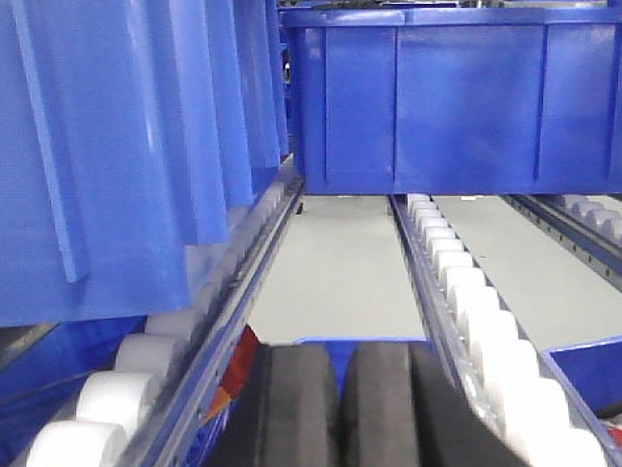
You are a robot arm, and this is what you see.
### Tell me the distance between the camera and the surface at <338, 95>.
60.9 cm

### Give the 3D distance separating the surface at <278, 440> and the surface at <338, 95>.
54.8 cm

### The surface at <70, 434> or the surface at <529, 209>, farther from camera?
the surface at <529, 209>

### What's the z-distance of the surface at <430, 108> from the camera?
60.1 cm

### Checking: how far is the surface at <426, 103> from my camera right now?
59.9 cm

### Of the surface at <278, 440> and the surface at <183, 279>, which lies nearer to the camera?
the surface at <278, 440>

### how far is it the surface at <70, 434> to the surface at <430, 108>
45.3 cm

